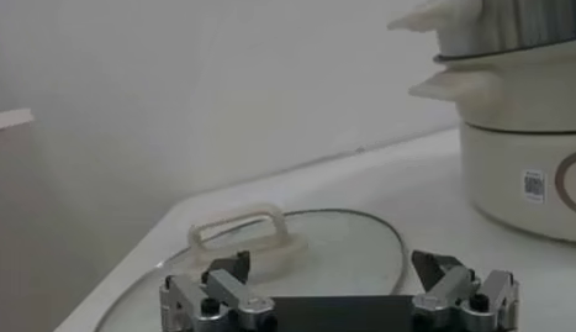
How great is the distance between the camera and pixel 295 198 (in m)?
0.583

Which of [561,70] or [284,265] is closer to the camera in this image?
[561,70]

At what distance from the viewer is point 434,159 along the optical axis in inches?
22.32

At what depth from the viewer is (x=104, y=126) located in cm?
74.5

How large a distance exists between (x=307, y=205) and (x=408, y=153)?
0.653ft

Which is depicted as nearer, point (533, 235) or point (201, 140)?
point (533, 235)

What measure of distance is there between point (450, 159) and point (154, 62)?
51.1cm

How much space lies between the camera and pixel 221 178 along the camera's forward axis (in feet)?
2.482

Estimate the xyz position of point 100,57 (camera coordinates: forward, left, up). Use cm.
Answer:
(71.3, 32.2, 18.7)

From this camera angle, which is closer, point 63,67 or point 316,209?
point 316,209

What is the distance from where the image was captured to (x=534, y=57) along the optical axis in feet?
0.799

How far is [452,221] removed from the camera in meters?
0.382

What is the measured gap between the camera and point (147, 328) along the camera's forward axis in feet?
1.172

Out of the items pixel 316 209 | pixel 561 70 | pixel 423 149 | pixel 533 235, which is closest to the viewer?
pixel 561 70

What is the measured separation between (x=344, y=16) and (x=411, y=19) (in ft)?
1.275

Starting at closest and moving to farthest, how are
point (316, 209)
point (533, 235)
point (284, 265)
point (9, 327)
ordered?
point (533, 235) < point (284, 265) < point (316, 209) < point (9, 327)

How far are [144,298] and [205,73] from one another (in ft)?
1.356

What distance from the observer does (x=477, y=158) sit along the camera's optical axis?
0.334 m

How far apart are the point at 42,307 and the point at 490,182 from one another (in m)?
0.899

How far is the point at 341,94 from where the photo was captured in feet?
2.308

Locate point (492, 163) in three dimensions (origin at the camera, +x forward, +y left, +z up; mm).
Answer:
(311, -162, 2)

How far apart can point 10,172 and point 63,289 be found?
25.3 cm

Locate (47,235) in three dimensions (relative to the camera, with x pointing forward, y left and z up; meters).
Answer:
(0.811, 0.466, -0.134)
